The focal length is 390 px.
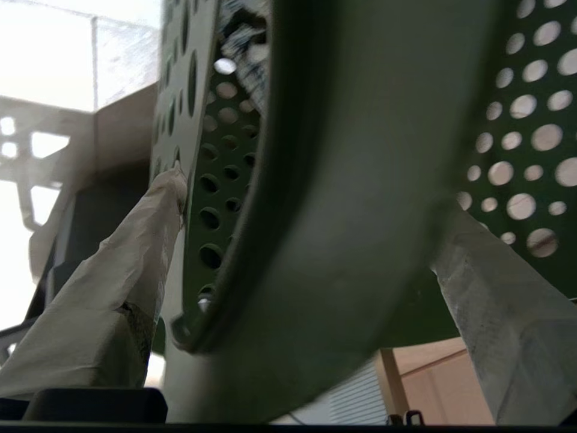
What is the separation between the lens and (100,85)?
42.8cm

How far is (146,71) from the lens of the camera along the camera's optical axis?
42.6 centimetres

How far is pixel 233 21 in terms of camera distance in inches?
13.66

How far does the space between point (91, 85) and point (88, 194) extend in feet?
0.495

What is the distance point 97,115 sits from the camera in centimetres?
46.0

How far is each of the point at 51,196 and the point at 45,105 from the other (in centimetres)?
18.2

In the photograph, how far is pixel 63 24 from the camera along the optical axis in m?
0.366

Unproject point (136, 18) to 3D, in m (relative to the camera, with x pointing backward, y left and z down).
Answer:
(-0.377, 0.151, -0.195)

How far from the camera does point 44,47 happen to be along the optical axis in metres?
0.380

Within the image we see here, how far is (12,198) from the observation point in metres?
0.553

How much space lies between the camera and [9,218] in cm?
58.9

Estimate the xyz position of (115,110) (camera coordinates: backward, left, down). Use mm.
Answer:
(-458, 210, -128)

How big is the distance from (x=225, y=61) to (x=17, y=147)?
317mm

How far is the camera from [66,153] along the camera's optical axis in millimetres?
498

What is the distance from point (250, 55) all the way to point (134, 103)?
0.627ft

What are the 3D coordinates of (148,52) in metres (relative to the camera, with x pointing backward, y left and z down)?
(-0.409, 0.151, -0.176)

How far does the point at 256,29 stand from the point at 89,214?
0.303m

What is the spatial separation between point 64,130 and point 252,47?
0.284 m
